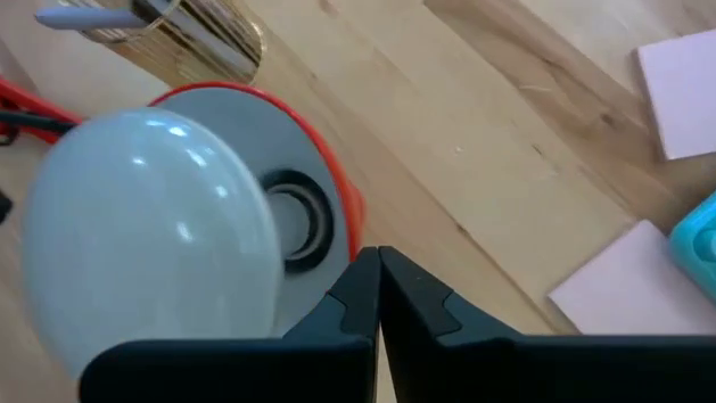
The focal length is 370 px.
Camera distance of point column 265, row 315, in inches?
3.8 inches

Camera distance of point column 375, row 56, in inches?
10.9 inches

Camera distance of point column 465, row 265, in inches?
9.8 inches

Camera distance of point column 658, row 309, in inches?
8.7 inches

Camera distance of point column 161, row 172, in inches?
3.9 inches

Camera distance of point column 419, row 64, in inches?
10.6 inches

